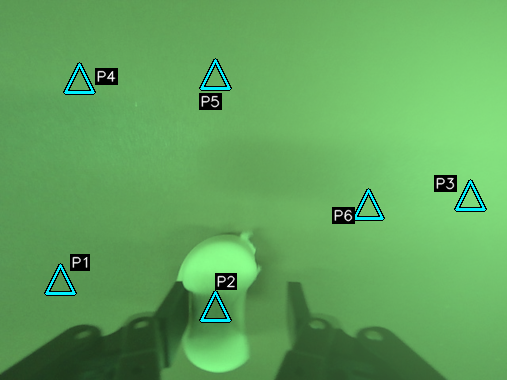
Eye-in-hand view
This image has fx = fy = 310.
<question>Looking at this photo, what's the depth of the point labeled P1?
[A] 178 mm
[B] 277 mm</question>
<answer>[A] 178 mm</answer>
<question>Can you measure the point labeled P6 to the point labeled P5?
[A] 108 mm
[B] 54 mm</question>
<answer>[A] 108 mm</answer>
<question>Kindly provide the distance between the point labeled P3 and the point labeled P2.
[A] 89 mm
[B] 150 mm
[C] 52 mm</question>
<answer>[B] 150 mm</answer>
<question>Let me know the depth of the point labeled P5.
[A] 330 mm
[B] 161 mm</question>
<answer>[B] 161 mm</answer>
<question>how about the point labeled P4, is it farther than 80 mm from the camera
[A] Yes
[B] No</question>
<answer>[A] Yes</answer>
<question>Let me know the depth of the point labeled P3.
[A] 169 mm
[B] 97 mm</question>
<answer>[A] 169 mm</answer>
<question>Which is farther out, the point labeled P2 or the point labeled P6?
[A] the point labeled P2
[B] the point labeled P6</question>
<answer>[B] the point labeled P6</answer>
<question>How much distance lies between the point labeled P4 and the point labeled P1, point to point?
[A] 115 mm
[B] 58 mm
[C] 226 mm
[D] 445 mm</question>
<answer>[A] 115 mm</answer>
